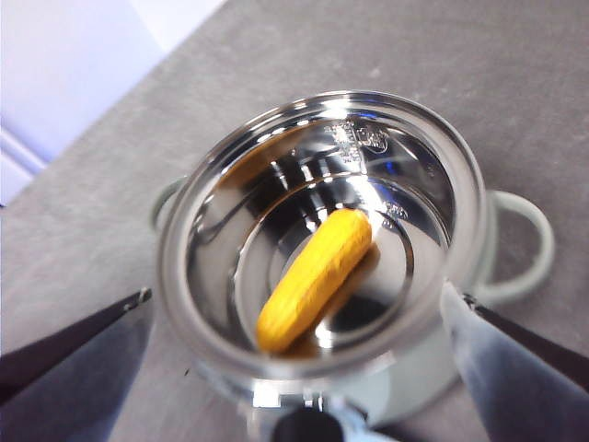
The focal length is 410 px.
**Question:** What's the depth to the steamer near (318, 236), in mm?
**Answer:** 339 mm

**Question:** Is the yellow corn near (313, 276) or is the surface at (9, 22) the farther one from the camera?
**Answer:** the surface at (9, 22)

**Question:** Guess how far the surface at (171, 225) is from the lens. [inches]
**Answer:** 13.2 in

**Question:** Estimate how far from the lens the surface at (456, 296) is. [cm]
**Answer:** 12.5 cm

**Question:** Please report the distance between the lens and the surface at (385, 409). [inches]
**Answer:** 10.8 in

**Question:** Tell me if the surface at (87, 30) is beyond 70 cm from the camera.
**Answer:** yes

